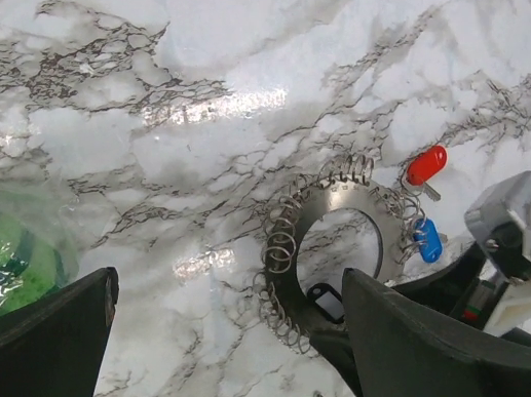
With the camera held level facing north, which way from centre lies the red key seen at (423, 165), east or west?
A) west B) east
B) east
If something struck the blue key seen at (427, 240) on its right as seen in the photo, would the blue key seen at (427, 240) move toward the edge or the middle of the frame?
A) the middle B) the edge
A) the middle
